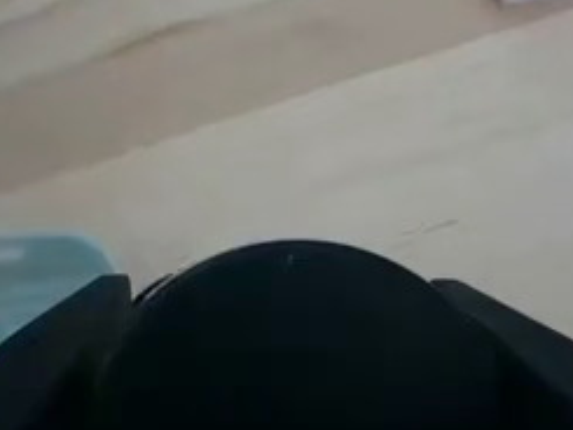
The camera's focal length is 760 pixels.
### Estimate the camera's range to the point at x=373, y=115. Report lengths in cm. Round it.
34 cm

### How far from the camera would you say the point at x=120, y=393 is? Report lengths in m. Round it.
0.08 m

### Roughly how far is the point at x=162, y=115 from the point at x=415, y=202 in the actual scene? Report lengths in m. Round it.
0.12 m

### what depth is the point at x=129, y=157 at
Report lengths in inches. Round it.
13 in

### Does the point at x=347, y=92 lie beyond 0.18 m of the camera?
yep

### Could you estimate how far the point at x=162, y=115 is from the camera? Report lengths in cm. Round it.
34 cm

